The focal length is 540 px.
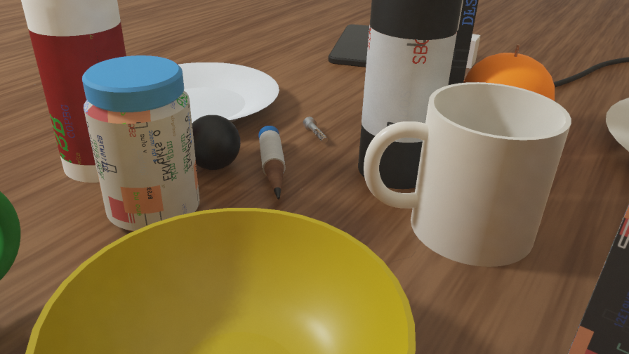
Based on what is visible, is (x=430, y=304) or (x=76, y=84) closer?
(x=430, y=304)

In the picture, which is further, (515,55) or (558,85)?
(558,85)

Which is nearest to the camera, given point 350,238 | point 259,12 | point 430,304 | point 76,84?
point 350,238

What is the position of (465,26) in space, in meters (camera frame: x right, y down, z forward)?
(0.119, -0.119, 0.424)

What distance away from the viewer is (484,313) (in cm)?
30.1

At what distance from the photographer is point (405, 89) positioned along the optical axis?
0.366 m

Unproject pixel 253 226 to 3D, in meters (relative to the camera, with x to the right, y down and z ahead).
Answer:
(-0.034, 0.027, 0.295)

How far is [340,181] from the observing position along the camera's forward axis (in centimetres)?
41.5

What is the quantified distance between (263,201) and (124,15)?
0.533m

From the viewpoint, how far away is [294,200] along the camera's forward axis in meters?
0.391

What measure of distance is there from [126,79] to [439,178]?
19.3 cm

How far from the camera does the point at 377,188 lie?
34.6 cm

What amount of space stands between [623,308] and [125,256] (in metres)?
0.220

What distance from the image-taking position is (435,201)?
0.331 m

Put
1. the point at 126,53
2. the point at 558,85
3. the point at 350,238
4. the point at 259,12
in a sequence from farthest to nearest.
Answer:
1. the point at 259,12
2. the point at 126,53
3. the point at 558,85
4. the point at 350,238

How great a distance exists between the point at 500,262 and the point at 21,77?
51.7 centimetres

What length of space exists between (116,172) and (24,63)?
37.6cm

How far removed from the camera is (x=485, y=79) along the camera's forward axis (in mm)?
449

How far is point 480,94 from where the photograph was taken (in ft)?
1.179

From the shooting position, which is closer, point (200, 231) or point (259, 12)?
point (200, 231)

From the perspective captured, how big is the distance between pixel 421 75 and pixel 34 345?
271 millimetres

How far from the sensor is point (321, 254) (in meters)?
0.285

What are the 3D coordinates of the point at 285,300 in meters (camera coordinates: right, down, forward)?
(-0.016, 0.066, 0.288)
